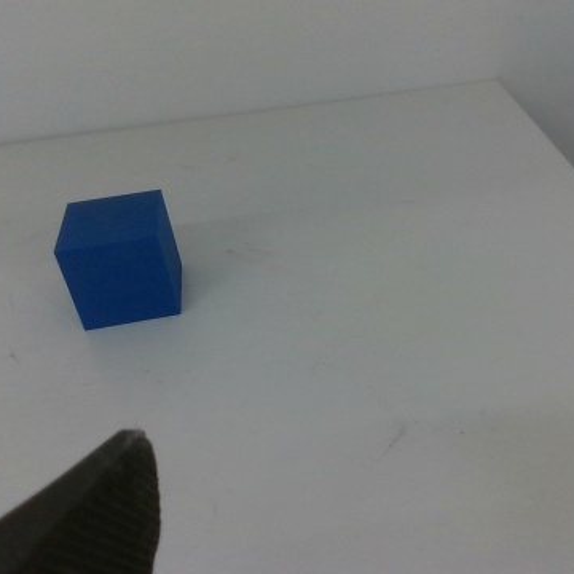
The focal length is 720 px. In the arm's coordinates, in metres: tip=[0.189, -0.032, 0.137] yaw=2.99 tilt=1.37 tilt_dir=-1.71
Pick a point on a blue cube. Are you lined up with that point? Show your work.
Blue cube: pixel (121, 260)
Where the gripper would land if lowered vertically: below the picture
Error right in the picture ≈ -0.121 m
Error up in the picture ≈ 0.231 m
Picture right, in the arm's axes = (cos(yaw), sin(yaw)) = (cos(2.99), sin(2.99)) = (-0.989, 0.151)
Picture up, in the arm's axes = (-sin(yaw), cos(yaw)) = (-0.151, -0.989)
Move = error right * picture right + error up * picture up = -0.121 * (-0.989, 0.151) + 0.231 * (-0.151, -0.989) = (0.085, -0.247) m
Target = tip + move = (0.189, -0.032) + (0.085, -0.247) = (0.274, -0.279) m
Length of the move = sqrt(0.085^2 + (-0.247)^2) = 0.261 m
Lined up (within 0.02 m)? 0.261 >= 0.02, so no
